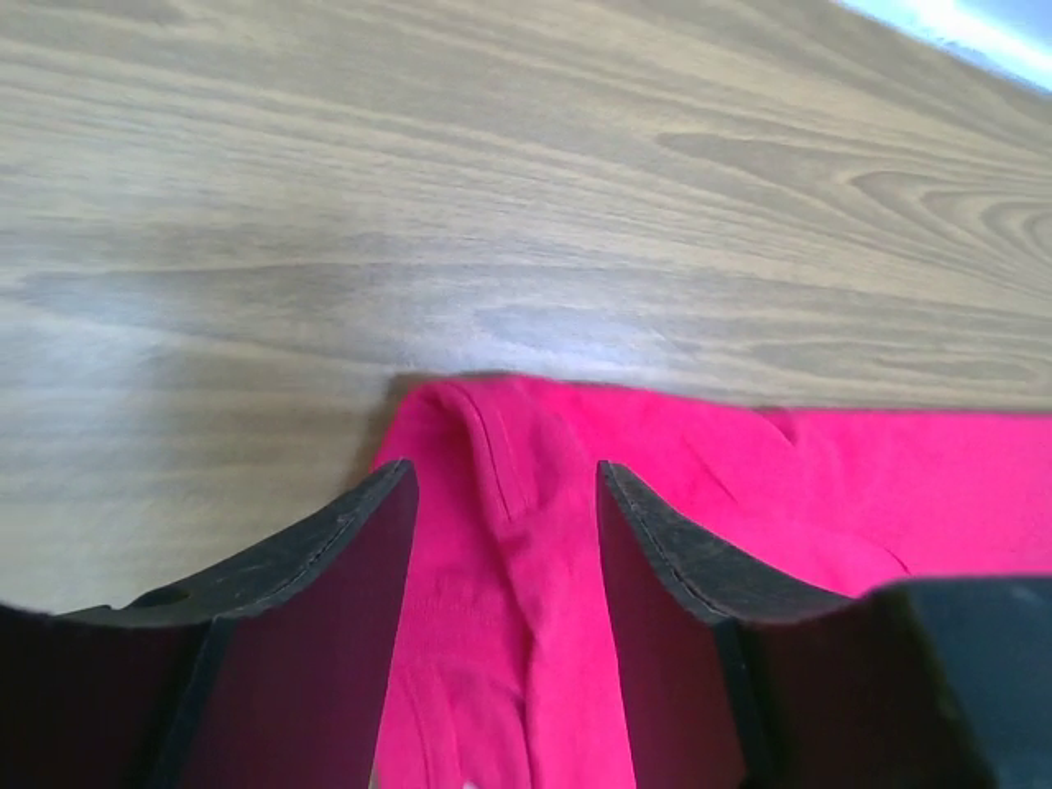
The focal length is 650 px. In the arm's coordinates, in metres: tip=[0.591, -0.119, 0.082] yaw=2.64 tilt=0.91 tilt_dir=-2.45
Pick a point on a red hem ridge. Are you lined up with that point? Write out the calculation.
Red hem ridge: pixel (510, 543)
Going straight down, the gripper lands at: (438, 447)
Error right in the picture ≈ 0.020 m
Error up in the picture ≈ -0.030 m
Picture right, in the arm's axes = (cos(yaw), sin(yaw)) = (cos(2.64), sin(2.64)) = (-0.877, 0.481)
Picture up, in the arm's axes = (-sin(yaw), cos(yaw)) = (-0.481, -0.877)
Move = error right × picture right + error up × picture up = 0.020 × (-0.877, 0.481) + (-0.030) × (-0.481, -0.877) = (-0.003, 0.036) m
Target = tip + move = (0.591, -0.119) + (-0.003, 0.036) = (0.588, -0.083) m
Distance to move = √((-0.003)² + 0.036²) = 0.036 m
Lined up (within 0.02 m)? 0.036 ≥ 0.02, so no
